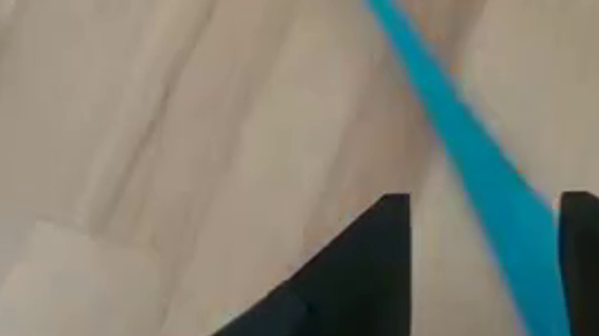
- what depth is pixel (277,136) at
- 6.4 in.
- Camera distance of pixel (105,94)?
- 7.4 in.
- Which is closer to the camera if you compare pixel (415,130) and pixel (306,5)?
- Pixel (415,130).
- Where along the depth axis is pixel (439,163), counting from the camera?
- 5.6 in.
